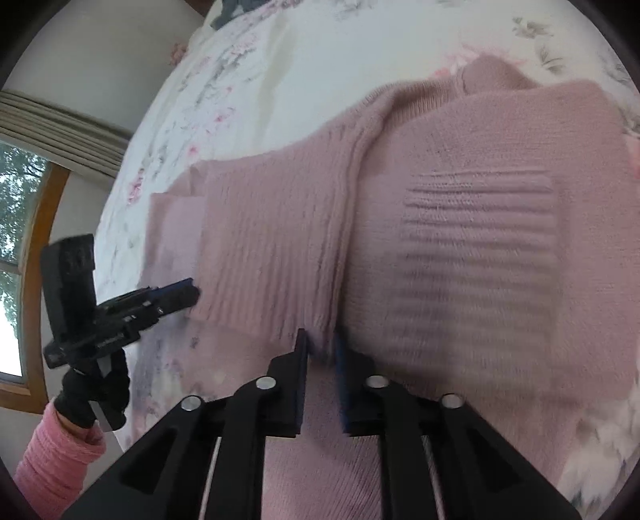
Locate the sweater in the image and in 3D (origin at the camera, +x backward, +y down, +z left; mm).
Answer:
(480,260), at (-81, -4, -63)

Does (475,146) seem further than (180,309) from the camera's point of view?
No

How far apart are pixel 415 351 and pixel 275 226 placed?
0.111 meters

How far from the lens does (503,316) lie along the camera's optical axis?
72 mm

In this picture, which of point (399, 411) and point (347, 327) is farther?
point (347, 327)

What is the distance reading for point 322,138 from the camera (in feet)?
0.483

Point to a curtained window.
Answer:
(24, 239)

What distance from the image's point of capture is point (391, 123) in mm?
120

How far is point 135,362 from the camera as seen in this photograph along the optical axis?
0.270 m

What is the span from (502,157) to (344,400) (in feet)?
0.383

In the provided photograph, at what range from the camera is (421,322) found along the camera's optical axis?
92mm

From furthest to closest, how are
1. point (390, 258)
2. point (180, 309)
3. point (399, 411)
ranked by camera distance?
point (180, 309), point (390, 258), point (399, 411)

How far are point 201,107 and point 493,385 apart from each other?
52.5 centimetres

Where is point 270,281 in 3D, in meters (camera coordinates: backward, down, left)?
(-0.147, 0.006, 0.030)

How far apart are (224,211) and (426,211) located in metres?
0.166

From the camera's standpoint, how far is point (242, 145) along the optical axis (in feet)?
0.754

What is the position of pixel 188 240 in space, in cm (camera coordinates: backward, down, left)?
(-23.9, -3.4, 14.5)

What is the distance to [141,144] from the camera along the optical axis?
54.2 cm

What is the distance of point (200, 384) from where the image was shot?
0.184 meters
